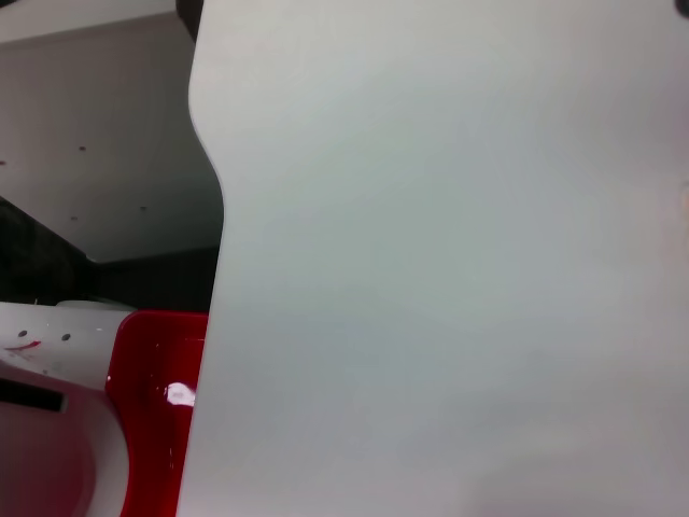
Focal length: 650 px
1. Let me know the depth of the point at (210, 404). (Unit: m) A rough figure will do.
0.23 m
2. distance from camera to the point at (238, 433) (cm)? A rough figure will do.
22 cm
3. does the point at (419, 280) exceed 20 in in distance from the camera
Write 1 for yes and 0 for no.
0
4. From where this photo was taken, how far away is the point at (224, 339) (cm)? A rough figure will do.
23 cm
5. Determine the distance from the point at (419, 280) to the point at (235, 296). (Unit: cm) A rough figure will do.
7 cm
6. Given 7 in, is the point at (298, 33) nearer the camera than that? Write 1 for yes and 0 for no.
0
